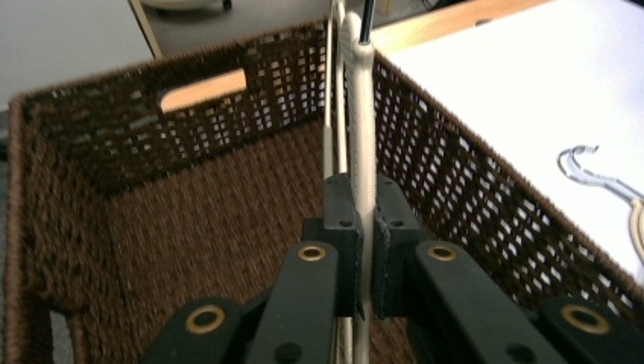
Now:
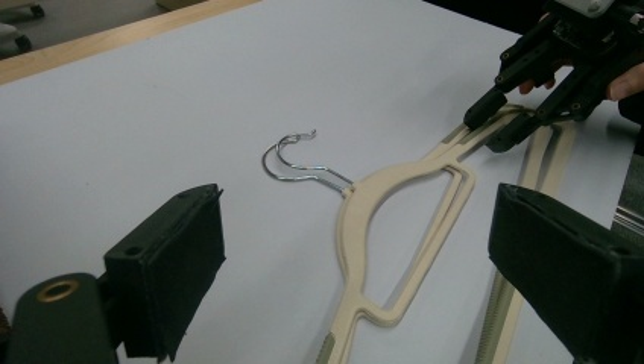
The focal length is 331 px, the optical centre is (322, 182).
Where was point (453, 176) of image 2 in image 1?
out of view
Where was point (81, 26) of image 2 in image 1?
out of view
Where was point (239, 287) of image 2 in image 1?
hidden
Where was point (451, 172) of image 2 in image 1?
out of view
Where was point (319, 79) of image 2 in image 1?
[589, 101]
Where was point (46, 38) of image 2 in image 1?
out of view
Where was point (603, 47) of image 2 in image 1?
out of view
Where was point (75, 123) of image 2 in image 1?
hidden
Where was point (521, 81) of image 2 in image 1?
out of view
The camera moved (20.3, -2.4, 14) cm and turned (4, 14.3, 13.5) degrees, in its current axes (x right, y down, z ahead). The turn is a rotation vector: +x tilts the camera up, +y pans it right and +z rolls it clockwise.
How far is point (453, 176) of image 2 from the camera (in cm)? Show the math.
Match in image 1: out of view, so can't triangulate
Depth by eye ≈ 27.7 cm
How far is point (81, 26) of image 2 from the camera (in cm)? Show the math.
Match in image 1: out of view, so can't triangulate
Depth by eye ≈ 161.0 cm
